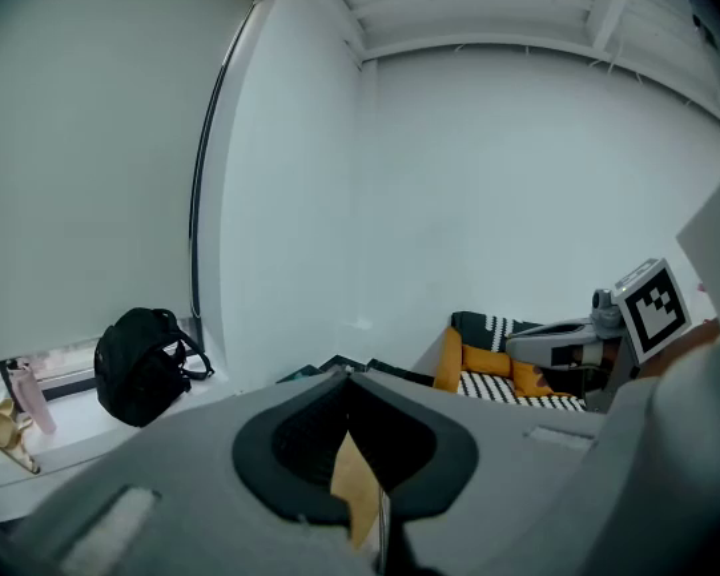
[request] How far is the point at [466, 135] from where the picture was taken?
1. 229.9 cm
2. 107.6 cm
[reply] 2.
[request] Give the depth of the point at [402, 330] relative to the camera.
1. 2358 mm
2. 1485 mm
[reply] 2.
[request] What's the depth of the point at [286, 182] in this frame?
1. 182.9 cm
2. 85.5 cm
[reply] 2.
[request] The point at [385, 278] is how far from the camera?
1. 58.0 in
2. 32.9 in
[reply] 1.
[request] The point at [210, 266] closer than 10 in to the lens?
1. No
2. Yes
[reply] 1.
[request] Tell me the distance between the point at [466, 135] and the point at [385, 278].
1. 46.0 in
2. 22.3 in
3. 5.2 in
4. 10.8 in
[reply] 1.
